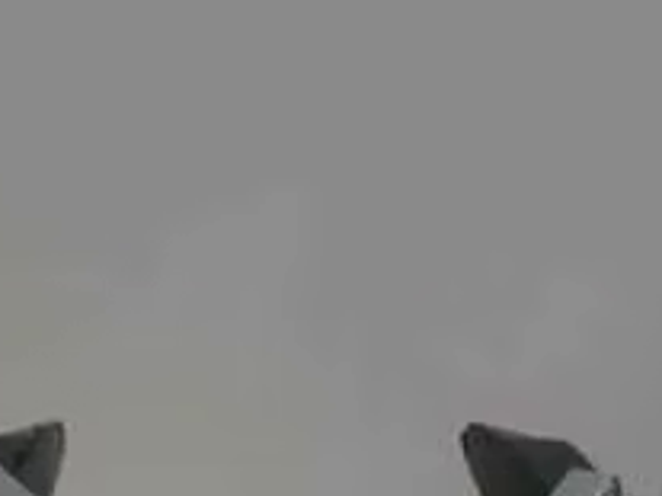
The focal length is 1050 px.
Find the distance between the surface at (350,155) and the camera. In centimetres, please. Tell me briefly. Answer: Roughly 56.2cm from the viewpoint.
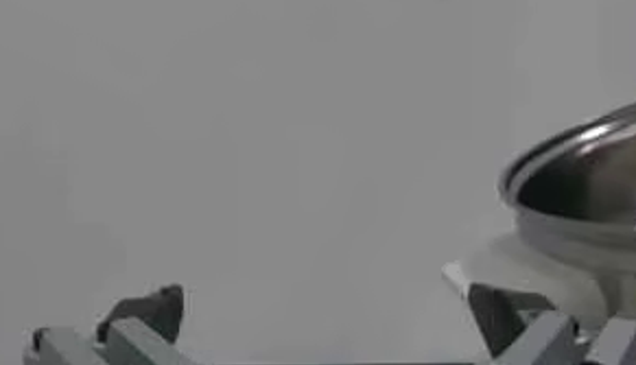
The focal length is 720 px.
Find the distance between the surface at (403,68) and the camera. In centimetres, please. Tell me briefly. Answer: Roughly 62.6cm from the viewpoint.
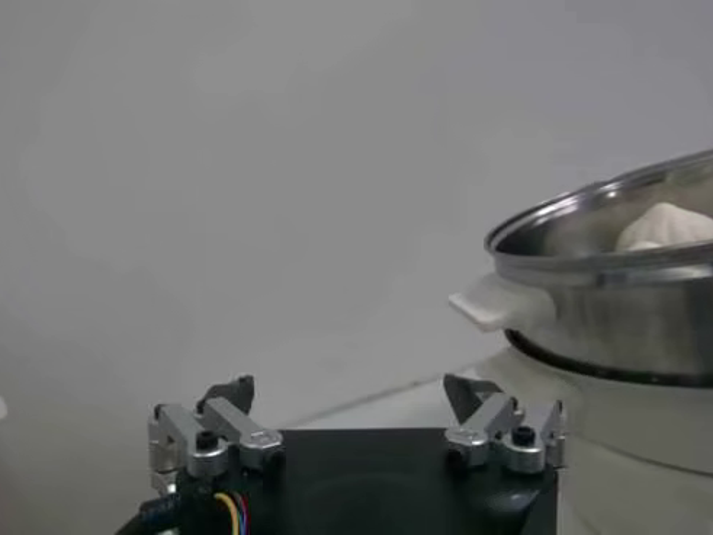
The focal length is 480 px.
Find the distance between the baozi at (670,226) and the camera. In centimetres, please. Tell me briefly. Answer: Roughly 38.7cm from the viewpoint.
